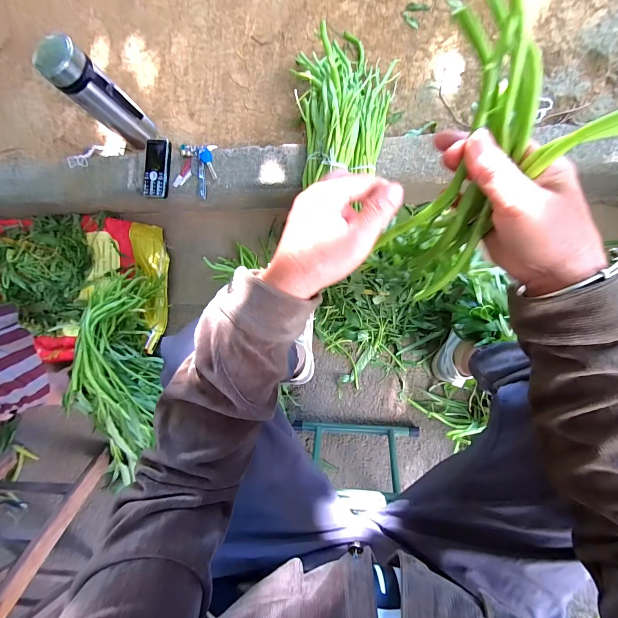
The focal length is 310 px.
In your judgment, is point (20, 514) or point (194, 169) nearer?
point (194, 169)

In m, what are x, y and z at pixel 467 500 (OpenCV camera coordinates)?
(0.171, 0.207, 0.330)

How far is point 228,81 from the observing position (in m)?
0.74

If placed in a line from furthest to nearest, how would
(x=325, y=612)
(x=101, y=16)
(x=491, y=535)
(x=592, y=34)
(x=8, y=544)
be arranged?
1. (x=8, y=544)
2. (x=101, y=16)
3. (x=592, y=34)
4. (x=491, y=535)
5. (x=325, y=612)

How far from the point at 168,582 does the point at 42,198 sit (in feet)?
3.01

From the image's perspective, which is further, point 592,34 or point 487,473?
point 592,34

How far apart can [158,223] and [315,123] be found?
20.76 inches

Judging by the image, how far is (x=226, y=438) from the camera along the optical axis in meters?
0.26

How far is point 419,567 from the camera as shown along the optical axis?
23.1cm

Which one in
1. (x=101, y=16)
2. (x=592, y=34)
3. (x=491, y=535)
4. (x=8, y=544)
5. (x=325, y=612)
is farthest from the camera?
(x=8, y=544)

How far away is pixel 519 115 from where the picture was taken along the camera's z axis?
0.20 m

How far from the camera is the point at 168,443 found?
249 millimetres

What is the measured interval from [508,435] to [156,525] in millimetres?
327

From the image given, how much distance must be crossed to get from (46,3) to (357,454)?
4.766 ft

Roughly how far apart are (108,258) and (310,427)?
706 millimetres

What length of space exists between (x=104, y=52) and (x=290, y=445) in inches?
42.02

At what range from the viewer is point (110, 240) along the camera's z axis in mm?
830

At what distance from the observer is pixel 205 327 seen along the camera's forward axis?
250 mm

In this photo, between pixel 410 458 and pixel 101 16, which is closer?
pixel 410 458

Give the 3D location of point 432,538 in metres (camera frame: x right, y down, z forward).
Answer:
(0.139, 0.257, 0.343)

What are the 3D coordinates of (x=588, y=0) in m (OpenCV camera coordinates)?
(0.563, -0.621, 0.615)

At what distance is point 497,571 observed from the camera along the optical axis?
0.987ft

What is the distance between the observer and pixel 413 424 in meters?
0.73
